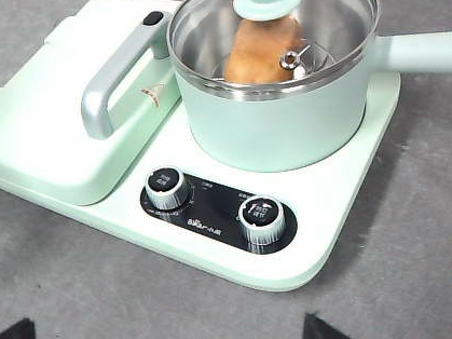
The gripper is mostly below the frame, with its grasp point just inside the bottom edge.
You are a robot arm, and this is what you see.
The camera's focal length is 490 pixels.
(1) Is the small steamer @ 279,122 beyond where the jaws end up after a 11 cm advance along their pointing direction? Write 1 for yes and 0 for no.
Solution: 1
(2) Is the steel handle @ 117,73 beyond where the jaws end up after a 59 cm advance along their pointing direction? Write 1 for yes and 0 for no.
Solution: 0
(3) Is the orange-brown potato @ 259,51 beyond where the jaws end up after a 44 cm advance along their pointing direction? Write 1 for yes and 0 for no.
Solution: 0
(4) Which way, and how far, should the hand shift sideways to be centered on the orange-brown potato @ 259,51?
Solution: right: 6.8 cm
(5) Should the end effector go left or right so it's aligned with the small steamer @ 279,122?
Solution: right
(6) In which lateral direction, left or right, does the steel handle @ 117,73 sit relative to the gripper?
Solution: left
